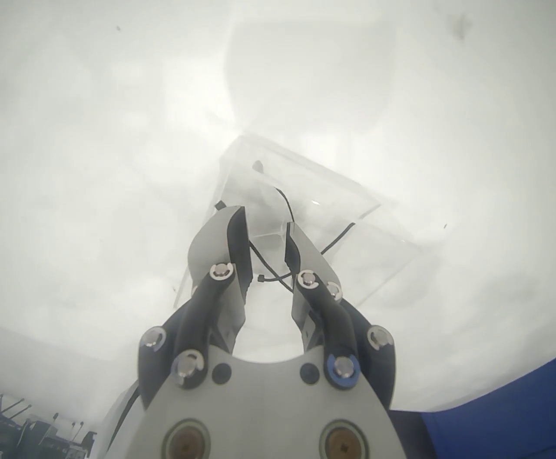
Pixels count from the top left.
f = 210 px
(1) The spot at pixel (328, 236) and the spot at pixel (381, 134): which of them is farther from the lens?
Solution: spot at pixel (328, 236)
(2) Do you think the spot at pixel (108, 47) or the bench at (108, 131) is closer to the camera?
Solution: spot at pixel (108, 47)
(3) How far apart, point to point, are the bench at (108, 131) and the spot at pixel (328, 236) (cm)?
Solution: 14.1
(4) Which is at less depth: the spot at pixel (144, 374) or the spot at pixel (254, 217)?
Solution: spot at pixel (144, 374)
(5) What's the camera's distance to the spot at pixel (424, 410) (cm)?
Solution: 36.7
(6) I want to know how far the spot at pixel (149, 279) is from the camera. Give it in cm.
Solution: 16.8
